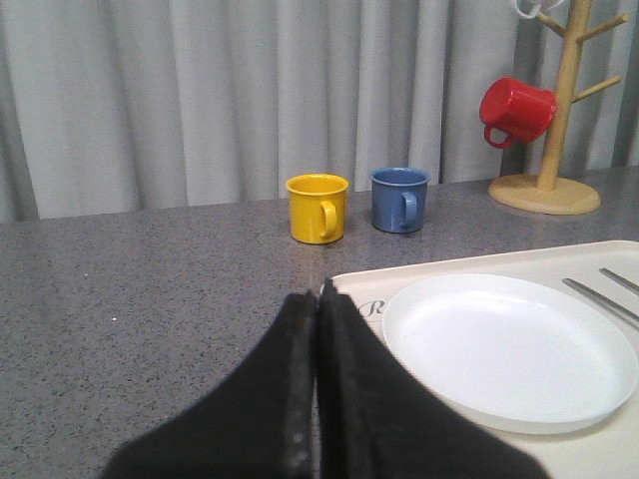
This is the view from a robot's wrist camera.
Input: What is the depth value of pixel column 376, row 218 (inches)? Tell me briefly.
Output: Roughly 25.2 inches from the viewpoint.
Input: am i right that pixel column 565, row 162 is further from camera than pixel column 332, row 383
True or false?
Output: true
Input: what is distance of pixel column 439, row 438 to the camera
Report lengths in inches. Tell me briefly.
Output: Roughly 2.5 inches from the viewpoint.
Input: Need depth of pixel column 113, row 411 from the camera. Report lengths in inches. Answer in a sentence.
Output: I'd estimate 13.5 inches.
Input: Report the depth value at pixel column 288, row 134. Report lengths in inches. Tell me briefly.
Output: Looks like 28.5 inches.
